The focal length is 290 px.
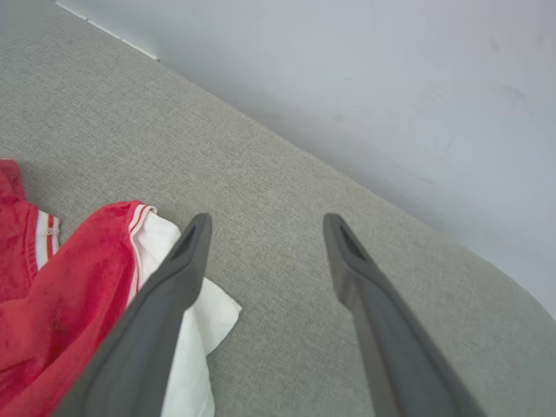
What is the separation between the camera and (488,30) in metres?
0.259

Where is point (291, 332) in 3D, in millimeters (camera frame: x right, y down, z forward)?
(10, 97, 220)

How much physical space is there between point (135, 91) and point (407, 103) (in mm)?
318

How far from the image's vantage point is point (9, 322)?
5.73 inches

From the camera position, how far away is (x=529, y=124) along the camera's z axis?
308 mm

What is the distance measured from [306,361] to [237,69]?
16.55 inches

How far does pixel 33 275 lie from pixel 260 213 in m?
0.174

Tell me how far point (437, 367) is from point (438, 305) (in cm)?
24.0

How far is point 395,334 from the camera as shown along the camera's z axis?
6.6cm

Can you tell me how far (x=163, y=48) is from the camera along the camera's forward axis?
487 mm

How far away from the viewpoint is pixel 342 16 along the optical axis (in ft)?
1.017

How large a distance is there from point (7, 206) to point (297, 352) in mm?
238

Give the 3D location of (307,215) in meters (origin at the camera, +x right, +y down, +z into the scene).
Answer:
(0.027, 0.006, 0.265)

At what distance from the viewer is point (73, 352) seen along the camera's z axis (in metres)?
0.159

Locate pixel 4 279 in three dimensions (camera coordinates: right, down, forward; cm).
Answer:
(-18.4, 4.8, 17.5)

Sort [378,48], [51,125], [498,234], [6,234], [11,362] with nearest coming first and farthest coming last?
[11,362] < [6,234] < [51,125] < [378,48] < [498,234]

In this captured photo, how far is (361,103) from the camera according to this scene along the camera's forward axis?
0.390 meters

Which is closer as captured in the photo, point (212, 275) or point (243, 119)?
point (212, 275)

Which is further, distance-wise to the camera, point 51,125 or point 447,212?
point 447,212

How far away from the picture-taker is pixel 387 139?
420 mm

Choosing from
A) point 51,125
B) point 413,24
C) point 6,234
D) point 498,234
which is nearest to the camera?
point 6,234

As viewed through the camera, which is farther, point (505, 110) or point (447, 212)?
point (447, 212)

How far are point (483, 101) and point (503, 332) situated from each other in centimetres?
24.0
